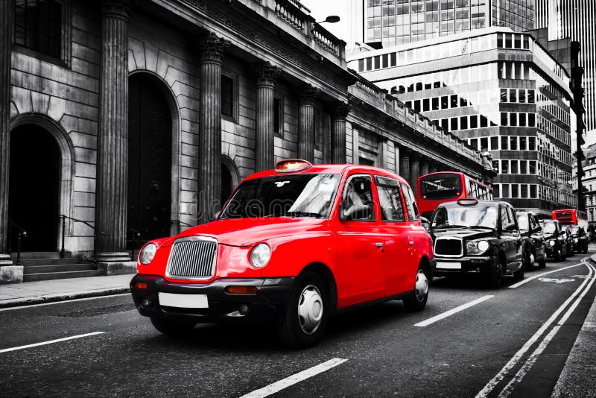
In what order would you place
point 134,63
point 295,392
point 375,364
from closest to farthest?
point 295,392 → point 375,364 → point 134,63

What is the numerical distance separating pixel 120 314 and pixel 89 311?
0.69 meters

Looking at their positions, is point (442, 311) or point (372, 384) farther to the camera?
point (442, 311)

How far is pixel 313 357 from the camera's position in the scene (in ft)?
16.5

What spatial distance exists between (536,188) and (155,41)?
216ft

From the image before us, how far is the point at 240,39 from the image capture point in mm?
20062

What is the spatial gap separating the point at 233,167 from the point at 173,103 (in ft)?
12.8

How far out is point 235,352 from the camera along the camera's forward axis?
203 inches

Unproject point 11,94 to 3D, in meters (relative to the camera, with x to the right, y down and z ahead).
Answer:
(-7.19, -2.63, 13.09)

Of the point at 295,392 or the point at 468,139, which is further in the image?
the point at 468,139

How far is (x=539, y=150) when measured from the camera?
238ft

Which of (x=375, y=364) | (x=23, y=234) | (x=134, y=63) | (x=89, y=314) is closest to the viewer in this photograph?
(x=375, y=364)

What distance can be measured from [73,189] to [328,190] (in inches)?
422

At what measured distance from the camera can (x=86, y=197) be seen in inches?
592

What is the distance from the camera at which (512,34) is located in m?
71.5

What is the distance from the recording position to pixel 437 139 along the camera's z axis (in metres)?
47.5

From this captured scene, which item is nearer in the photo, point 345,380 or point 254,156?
point 345,380

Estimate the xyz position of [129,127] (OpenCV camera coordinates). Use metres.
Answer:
(-5.56, -2.37, 17.17)

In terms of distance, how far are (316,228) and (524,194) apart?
73.0 m

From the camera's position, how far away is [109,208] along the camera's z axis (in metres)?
14.5

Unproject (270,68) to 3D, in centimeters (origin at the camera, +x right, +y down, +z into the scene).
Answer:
(-117, -547, 2180)

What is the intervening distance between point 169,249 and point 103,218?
9940mm

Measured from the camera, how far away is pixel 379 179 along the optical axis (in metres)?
7.27
